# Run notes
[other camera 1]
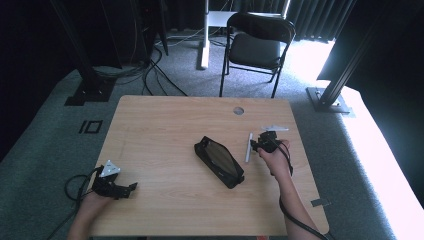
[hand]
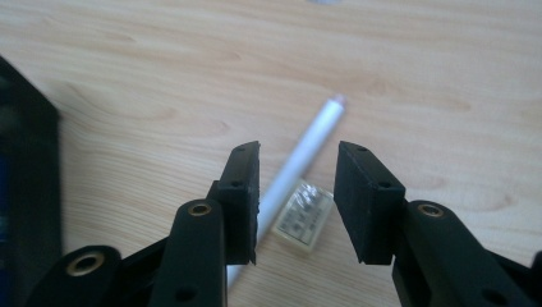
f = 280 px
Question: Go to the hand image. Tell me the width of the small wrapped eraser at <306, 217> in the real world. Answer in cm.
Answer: About 2.2 cm

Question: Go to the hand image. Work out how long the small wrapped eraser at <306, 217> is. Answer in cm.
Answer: About 3.1 cm

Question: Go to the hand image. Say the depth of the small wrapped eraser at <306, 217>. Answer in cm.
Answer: About 14.0 cm

